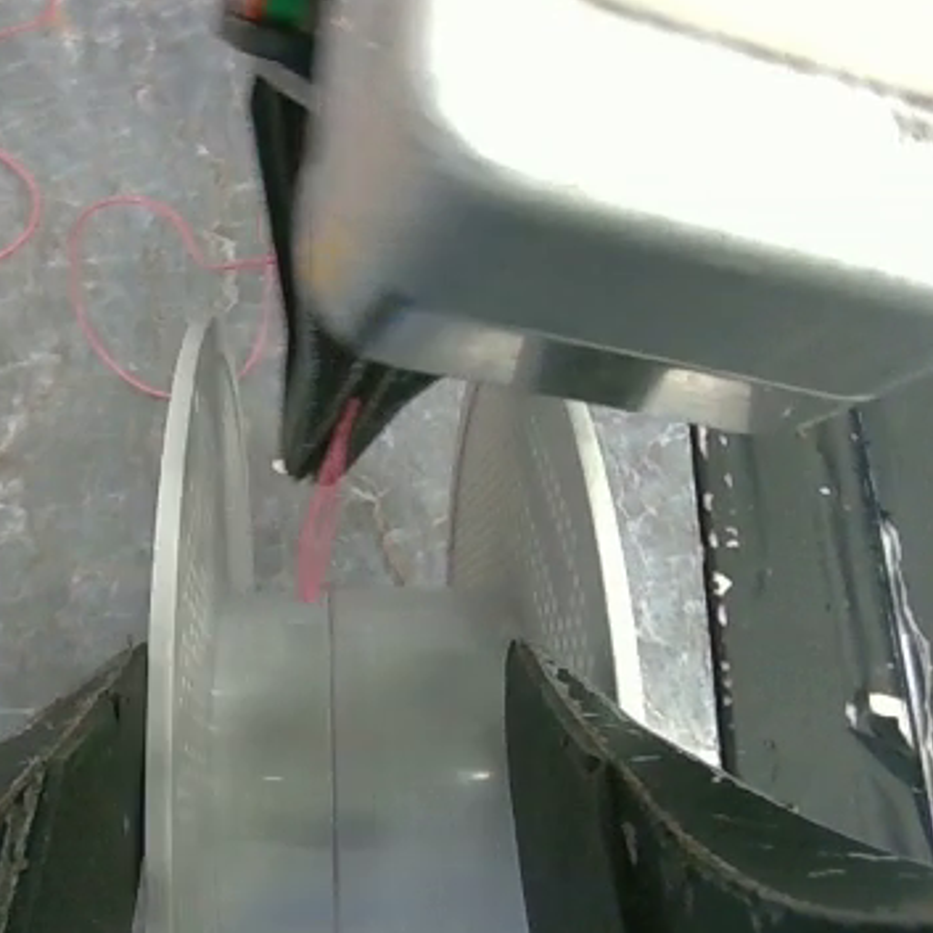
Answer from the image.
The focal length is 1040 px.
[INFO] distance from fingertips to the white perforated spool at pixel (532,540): 2.1 in
